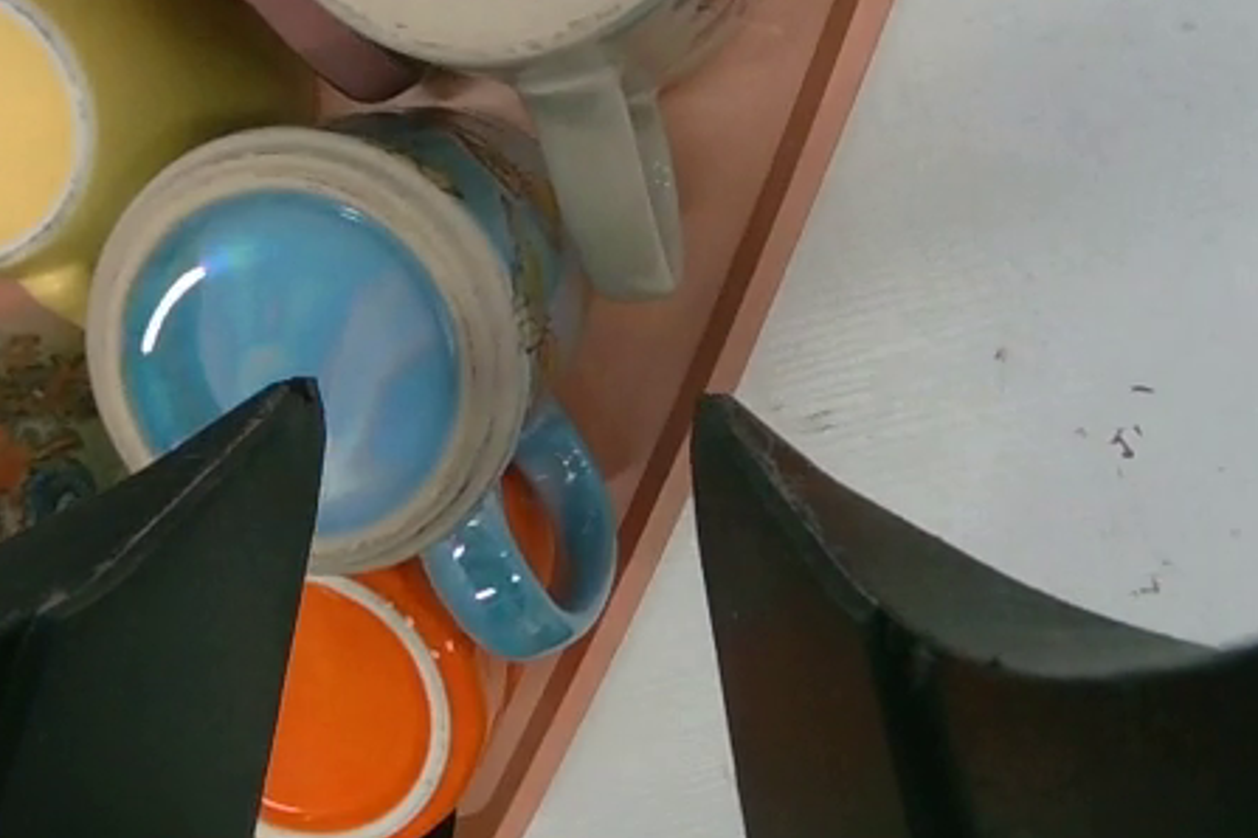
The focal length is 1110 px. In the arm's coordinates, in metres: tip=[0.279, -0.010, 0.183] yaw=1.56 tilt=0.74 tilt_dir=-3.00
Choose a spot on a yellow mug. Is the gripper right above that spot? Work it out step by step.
Yellow mug: pixel (21, 82)
Spot straight below the gripper: (570, 314)
Gap right in the image ≈ -0.104 m
Gap up in the image ≈ 0.045 m
Image right, in the arm's axes = (cos(yaw), sin(yaw)) = (cos(1.56), sin(1.56)) = (0.011, 1.000)
Image up, in the arm's axes = (-sin(yaw), cos(yaw)) = (-1.000, 0.011)
Move = gap right * image right + gap up * image up = -0.104 * (0.011, 1.000) + 0.045 * (-1.000, 0.011) = (-0.046, -0.104) m
Target = tip + move = (0.279, -0.010) + (-0.046, -0.104) = (0.233, -0.114) m
Length of the move = sqrt((-0.046)^2 + (-0.104)^2) = 0.114 m
Lined up (within 0.02 m)? 0.114 >= 0.02, so no
